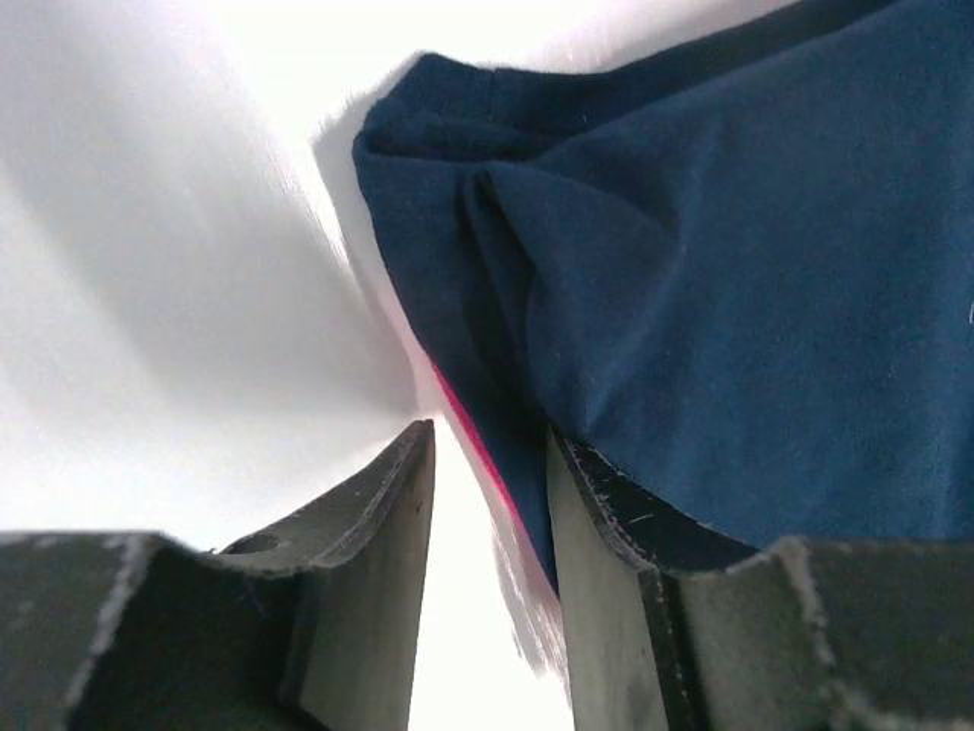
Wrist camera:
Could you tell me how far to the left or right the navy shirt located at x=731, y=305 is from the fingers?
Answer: 6.6 centimetres right.
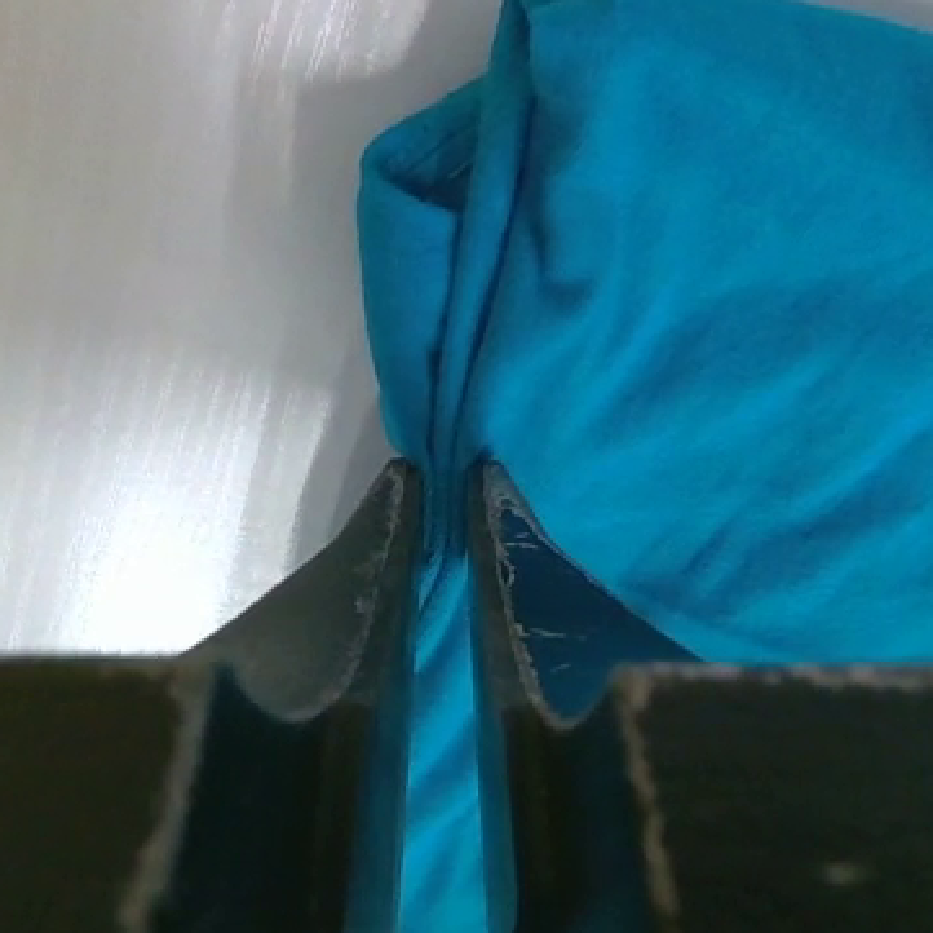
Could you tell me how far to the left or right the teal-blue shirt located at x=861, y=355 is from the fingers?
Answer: 7.1 centimetres right.
